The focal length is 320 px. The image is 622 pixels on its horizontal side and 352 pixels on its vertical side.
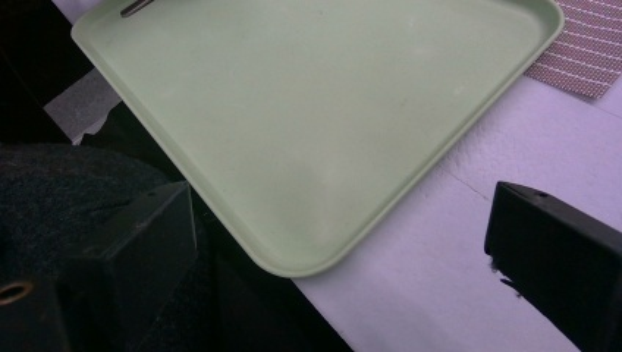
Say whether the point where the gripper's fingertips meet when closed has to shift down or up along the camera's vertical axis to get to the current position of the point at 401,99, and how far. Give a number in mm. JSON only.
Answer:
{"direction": "up", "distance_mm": 59}

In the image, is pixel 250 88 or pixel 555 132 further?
pixel 250 88

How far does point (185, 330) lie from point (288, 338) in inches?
2.28

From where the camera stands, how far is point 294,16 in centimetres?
28.6

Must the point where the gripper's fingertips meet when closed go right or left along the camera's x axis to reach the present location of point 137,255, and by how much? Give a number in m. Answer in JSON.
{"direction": "left", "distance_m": 0.045}

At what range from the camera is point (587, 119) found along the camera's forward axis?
0.190m

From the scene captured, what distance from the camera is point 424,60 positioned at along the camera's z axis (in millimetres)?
232

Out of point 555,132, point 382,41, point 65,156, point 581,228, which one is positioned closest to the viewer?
point 581,228

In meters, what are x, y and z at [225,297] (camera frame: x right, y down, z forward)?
(-0.051, 0.073, 0.191)

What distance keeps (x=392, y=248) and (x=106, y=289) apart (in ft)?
0.473

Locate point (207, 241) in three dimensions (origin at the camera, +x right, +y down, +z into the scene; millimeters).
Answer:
(-66, 42, 205)

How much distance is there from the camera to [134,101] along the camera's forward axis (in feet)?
0.878

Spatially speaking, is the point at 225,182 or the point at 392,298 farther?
the point at 225,182

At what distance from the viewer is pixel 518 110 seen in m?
0.201

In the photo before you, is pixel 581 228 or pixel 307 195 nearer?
pixel 581 228

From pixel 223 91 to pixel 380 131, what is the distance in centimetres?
13.1

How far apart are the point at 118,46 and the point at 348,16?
9.04 inches

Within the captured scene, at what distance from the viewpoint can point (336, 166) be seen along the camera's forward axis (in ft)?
0.670

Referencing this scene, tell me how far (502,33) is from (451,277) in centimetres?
18.3

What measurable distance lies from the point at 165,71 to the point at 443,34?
236 mm

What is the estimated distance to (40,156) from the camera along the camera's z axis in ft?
0.925

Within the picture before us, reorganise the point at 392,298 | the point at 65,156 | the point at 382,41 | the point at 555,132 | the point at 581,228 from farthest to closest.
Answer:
the point at 65,156, the point at 382,41, the point at 555,132, the point at 392,298, the point at 581,228

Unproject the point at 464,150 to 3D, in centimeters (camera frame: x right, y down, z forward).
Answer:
(9.4, -1.5, 19.5)

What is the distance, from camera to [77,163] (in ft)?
0.879

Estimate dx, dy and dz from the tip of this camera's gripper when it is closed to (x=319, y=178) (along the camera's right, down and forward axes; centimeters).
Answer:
(-0.3, -0.5, 9.0)

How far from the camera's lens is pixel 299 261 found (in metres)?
0.179

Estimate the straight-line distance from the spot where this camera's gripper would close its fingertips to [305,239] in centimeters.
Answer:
7.9
